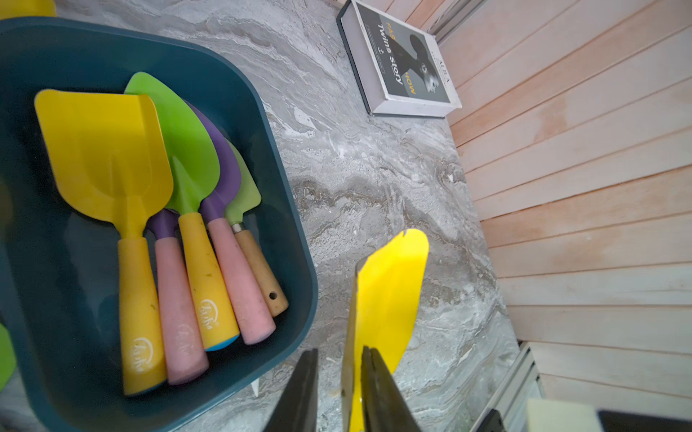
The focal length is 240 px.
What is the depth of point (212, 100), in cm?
23.9
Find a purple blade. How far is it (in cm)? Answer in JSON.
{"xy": [162, 224], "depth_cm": 20.0}
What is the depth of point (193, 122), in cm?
20.6
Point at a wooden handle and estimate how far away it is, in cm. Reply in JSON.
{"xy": [272, 293], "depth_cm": 21.6}
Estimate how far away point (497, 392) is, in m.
0.44
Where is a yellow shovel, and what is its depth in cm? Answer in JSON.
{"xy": [102, 131], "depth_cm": 17.5}
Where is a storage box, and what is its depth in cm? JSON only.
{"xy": [58, 248], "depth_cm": 17.1}
